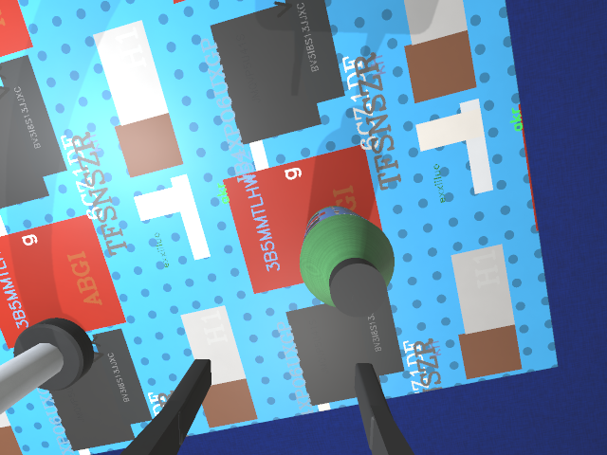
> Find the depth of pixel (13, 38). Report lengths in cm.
32.2 cm
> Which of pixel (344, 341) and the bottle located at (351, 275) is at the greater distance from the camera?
pixel (344, 341)
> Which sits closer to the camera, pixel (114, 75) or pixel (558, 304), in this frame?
pixel (114, 75)
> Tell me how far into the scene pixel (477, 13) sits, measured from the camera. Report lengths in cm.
29.9 cm
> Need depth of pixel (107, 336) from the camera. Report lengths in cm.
36.7 cm
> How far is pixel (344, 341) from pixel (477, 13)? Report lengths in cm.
39.3 cm
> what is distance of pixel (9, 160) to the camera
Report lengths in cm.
34.1 cm
